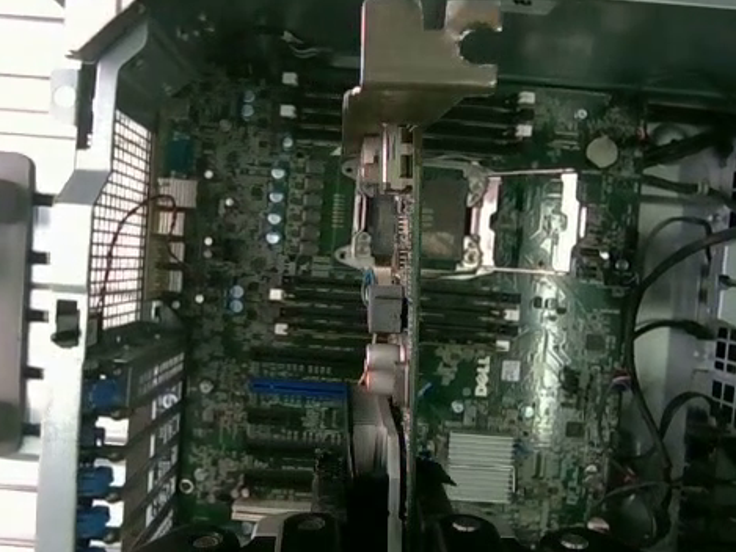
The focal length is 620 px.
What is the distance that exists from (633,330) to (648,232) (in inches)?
2.57

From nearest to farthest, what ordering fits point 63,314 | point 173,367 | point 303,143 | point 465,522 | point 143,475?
point 465,522, point 63,314, point 143,475, point 173,367, point 303,143

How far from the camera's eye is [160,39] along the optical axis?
0.288 meters

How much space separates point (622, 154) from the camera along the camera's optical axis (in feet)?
1.326

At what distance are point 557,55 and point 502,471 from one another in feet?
0.840

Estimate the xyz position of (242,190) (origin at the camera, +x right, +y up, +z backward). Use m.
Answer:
(-0.081, 0.055, -0.398)

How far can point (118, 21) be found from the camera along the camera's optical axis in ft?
0.829

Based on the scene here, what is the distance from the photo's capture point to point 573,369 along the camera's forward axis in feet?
1.331

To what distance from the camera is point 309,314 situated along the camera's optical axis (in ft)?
1.306

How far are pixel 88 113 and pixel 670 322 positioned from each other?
36.9 centimetres

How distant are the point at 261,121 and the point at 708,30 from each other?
0.250 meters

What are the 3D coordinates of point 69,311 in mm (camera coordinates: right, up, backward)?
(-122, -15, -249)

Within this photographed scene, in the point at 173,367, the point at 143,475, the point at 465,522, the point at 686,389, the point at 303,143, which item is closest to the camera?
the point at 465,522

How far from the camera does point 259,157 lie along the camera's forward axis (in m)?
0.398

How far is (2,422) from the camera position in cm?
40.2

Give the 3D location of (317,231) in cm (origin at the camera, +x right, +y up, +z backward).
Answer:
(-3.2, 2.8, -39.6)

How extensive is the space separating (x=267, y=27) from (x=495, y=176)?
163mm

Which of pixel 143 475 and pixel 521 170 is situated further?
pixel 521 170

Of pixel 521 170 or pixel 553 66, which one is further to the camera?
pixel 521 170

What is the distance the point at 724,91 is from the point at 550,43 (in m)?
0.140

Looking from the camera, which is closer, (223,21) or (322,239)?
(223,21)

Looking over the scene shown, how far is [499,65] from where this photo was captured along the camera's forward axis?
372mm

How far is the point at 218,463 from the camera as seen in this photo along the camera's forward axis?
40.1 centimetres
